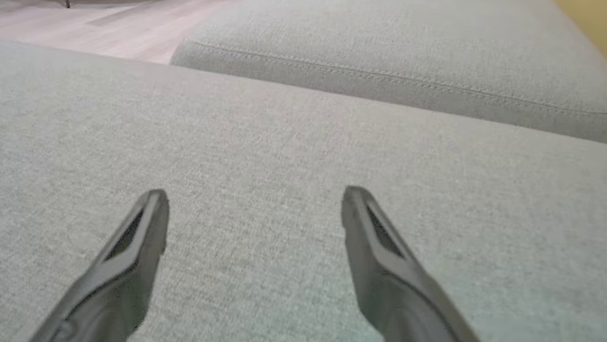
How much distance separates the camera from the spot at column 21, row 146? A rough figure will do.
Approximately 0.20 metres.
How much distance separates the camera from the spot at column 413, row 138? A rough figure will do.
Approximately 0.25 metres.
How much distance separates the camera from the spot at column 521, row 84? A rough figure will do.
Approximately 0.47 metres.
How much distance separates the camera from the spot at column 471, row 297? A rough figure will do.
Approximately 0.16 metres.
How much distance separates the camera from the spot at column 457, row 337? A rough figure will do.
Approximately 0.07 metres.
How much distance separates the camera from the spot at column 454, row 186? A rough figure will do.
Approximately 0.21 metres.
